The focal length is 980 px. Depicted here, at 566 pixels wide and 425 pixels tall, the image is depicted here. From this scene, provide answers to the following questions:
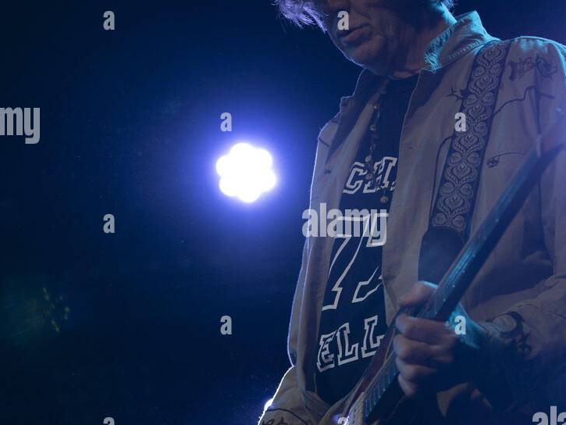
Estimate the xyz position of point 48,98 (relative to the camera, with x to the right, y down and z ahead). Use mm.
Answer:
(-707, -345, 3042)

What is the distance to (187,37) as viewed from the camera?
9.95ft

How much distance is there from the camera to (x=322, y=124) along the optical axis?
2.87 metres

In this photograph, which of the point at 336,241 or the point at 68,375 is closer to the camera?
the point at 336,241

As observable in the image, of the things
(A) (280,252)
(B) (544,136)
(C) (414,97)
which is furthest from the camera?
(A) (280,252)

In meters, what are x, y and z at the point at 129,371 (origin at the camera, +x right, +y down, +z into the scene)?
(-0.45, 0.47, 2.90)

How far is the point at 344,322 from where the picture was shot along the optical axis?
2139 millimetres

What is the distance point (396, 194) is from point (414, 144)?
11 centimetres

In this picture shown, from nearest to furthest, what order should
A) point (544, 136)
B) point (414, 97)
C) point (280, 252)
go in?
point (544, 136)
point (414, 97)
point (280, 252)

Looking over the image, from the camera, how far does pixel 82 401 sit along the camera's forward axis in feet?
9.44

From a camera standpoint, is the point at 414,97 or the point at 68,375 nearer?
the point at 414,97

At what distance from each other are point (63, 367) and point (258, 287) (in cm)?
63

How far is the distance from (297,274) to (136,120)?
2.29ft

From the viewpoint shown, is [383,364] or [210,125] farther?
[210,125]

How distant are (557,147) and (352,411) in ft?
2.20

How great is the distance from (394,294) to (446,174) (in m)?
0.27

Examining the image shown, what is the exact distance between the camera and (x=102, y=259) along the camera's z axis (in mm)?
3009

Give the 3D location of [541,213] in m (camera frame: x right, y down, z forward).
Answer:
(0.50, 0.00, 1.89)

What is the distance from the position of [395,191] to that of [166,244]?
3.48 ft

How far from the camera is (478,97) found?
80.5 inches

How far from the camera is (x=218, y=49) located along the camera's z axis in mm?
2997

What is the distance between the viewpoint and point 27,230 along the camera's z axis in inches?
120

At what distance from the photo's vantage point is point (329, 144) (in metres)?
2.45
